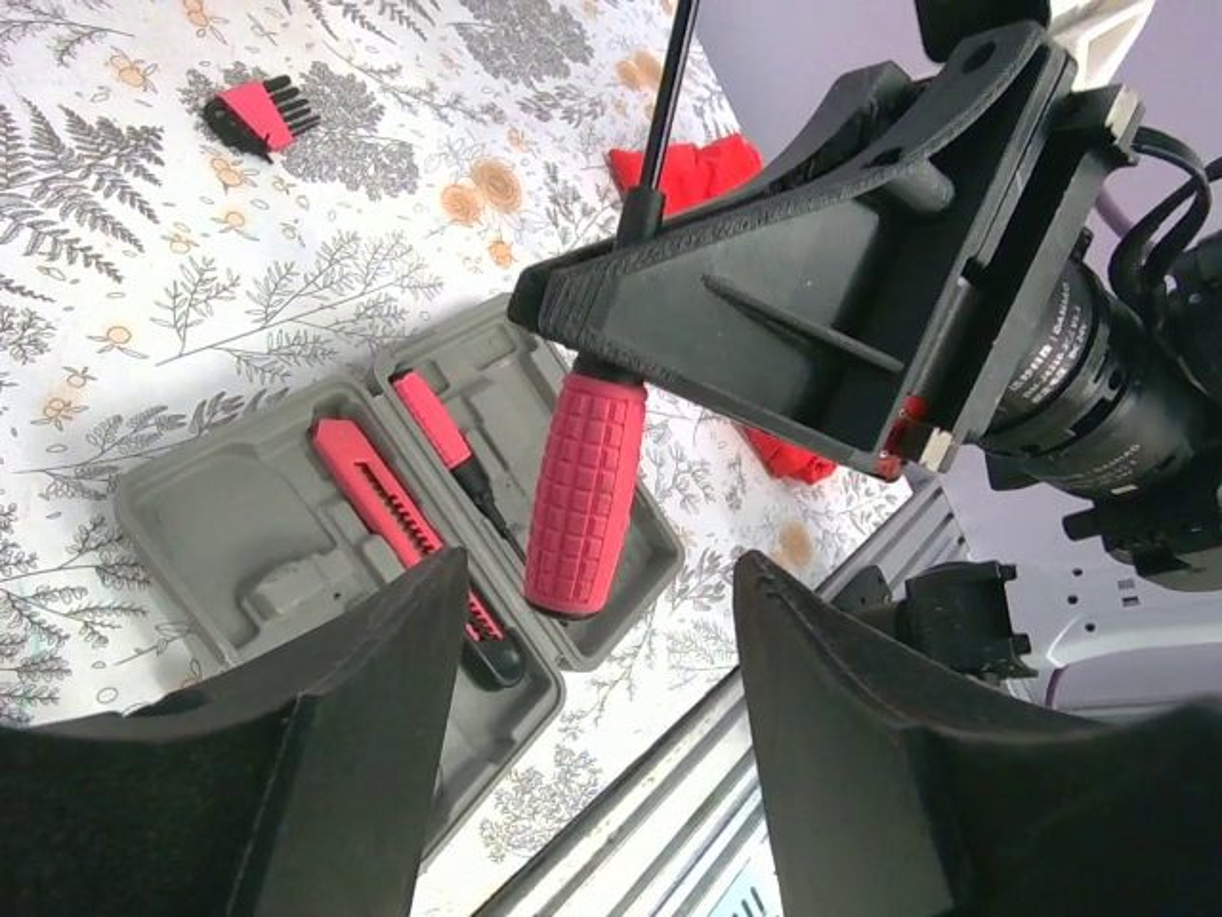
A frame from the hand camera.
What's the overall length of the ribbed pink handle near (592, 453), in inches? 2.1in
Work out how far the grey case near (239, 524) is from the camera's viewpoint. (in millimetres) 322mm
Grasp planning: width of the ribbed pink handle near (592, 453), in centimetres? 2.1cm
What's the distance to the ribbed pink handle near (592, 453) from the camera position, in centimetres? 16.0cm
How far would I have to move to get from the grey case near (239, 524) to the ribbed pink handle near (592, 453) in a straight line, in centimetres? 22.8cm
